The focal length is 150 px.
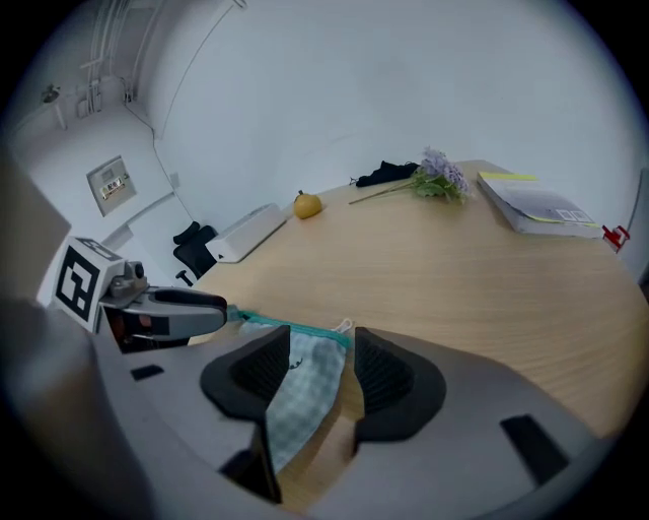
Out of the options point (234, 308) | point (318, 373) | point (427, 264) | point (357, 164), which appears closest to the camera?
point (318, 373)

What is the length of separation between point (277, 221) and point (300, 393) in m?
0.520

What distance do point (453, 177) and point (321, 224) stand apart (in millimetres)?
318

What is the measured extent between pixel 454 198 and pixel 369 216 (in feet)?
0.622

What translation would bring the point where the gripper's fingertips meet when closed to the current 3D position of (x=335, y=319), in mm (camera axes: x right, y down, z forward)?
(19, 20, 53)

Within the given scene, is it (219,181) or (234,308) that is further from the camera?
(219,181)

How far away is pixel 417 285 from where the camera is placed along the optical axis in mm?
152

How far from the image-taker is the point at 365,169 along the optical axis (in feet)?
2.137

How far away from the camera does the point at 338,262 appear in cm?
24.3

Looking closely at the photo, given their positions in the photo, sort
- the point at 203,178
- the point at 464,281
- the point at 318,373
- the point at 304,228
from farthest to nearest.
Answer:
the point at 203,178, the point at 304,228, the point at 464,281, the point at 318,373

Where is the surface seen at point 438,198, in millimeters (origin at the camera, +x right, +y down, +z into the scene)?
(254, -120, 284)

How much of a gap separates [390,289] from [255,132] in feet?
3.328

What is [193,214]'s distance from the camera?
1.464 m

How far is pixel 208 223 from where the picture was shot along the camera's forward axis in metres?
1.514

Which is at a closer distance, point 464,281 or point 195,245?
point 464,281

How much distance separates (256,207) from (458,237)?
1184mm

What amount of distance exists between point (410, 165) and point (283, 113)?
64.3 centimetres

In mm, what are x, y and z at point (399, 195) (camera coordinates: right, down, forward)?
(202, -155, 376)

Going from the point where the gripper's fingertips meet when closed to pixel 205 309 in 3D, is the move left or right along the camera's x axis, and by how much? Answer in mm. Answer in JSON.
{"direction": "left", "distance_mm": 113}

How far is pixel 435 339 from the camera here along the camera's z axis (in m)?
0.102

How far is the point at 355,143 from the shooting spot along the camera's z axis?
0.593 meters

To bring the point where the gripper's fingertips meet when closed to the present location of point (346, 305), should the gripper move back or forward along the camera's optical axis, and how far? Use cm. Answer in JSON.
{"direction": "forward", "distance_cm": 6.4}

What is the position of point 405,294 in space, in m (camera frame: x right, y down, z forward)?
(0.087, 0.044, 0.151)

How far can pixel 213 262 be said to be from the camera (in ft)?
4.635

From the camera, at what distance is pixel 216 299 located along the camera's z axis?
6.92 inches

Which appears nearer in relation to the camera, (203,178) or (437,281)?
(437,281)

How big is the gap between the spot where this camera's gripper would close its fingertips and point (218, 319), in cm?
10.6
